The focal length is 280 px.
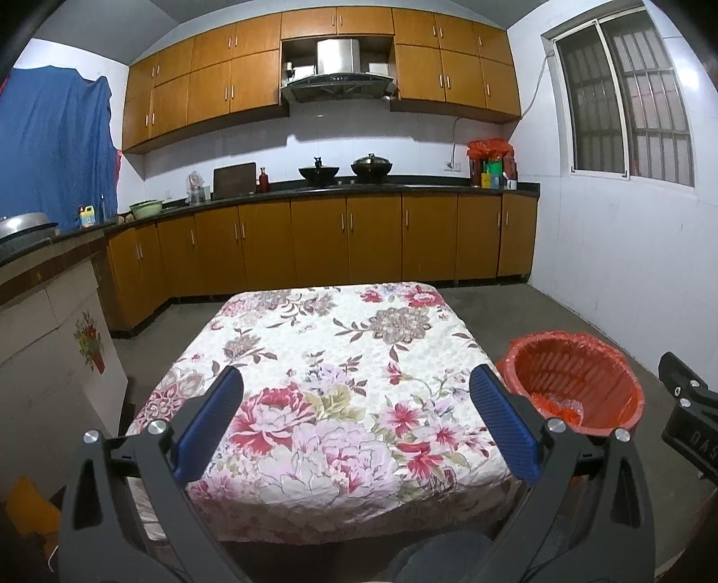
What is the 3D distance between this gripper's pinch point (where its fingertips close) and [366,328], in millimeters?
337

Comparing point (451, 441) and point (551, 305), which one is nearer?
point (451, 441)

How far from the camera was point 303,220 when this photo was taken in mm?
1825

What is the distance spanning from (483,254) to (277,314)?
183.4 cm

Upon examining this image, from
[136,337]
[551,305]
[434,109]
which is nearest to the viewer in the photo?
[136,337]

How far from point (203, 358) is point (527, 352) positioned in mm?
608

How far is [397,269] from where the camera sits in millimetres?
1988

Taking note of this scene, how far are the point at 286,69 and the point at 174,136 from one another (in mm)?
1164

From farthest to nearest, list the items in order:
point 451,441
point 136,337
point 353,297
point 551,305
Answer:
point 551,305 > point 136,337 > point 353,297 > point 451,441

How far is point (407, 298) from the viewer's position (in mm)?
553

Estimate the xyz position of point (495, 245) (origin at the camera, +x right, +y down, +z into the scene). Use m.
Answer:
(1.089, -0.372, 1.962)

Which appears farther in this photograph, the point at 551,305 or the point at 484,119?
the point at 484,119

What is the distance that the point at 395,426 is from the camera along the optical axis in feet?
1.008

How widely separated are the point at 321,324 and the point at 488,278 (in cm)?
200.8

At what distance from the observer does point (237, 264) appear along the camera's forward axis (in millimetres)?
1897

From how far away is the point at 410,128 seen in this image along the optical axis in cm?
212.2

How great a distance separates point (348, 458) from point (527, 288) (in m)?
2.301

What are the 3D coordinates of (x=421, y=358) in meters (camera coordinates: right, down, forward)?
(0.093, 0.094, 0.386)

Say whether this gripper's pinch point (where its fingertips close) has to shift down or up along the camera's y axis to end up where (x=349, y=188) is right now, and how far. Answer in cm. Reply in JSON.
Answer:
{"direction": "up", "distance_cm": 74.1}

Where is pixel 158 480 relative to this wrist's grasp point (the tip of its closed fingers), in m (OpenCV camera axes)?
(-0.050, 0.012, -0.088)

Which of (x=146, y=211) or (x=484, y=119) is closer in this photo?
(x=146, y=211)

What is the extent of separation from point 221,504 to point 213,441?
25.1 centimetres

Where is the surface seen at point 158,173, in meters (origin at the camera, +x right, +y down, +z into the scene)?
(-2.031, -1.222, 2.069)

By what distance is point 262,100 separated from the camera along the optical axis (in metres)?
1.643

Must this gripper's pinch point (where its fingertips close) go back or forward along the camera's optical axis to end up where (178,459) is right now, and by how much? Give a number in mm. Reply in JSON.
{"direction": "back", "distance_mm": 74}

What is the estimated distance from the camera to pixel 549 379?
46.7 cm

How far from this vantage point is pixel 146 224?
1.608 m
